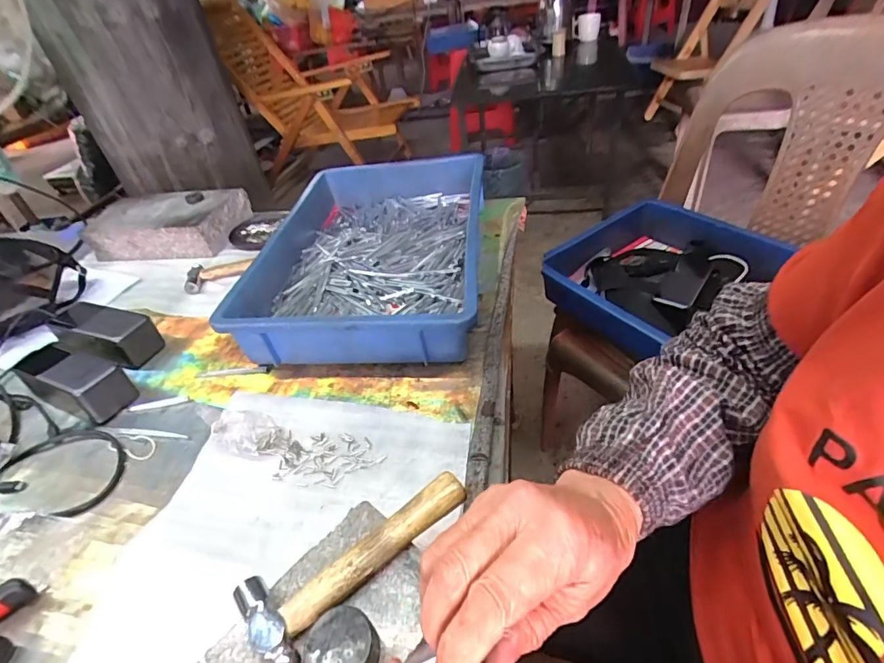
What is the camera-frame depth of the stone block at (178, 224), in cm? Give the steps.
Edges: (86, 226), (251, 216)
Actual span across the view ~ 30.5 cm
Span in pixels = sqrt((251 - 86)**2 + (226 - 216)**2) = 165 px
Focal length ~ 460 px
Distance from the camera = focal length * actual span / span in pixels = 460 * 30.5 / 165 = 85.0 cm
